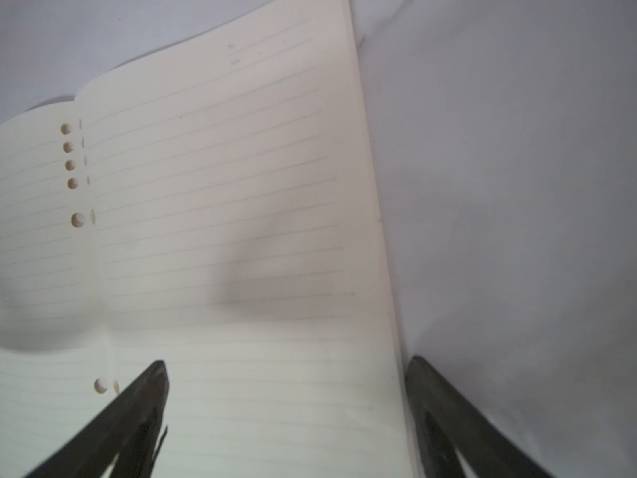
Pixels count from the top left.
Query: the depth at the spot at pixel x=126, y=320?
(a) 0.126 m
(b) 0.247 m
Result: a
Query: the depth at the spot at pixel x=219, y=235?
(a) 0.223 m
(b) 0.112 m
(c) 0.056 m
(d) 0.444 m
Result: b
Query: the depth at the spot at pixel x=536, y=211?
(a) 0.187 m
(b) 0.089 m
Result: b
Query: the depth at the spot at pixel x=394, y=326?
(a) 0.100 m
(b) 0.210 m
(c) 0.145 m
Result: a
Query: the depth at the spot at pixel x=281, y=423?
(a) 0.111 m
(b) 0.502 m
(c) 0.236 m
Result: a
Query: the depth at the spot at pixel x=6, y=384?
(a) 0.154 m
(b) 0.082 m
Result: a
